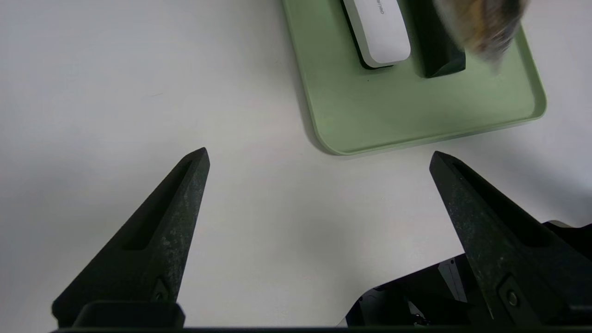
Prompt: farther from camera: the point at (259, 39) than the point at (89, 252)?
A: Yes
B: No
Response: A

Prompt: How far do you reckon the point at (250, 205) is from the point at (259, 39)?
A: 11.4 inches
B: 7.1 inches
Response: B

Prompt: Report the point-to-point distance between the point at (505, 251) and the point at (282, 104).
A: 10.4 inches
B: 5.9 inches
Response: A

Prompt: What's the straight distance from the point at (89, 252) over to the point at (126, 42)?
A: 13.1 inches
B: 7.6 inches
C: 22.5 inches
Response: B

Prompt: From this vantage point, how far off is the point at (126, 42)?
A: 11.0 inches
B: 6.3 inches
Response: A

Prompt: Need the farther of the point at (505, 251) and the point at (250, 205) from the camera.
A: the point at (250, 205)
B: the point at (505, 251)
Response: A

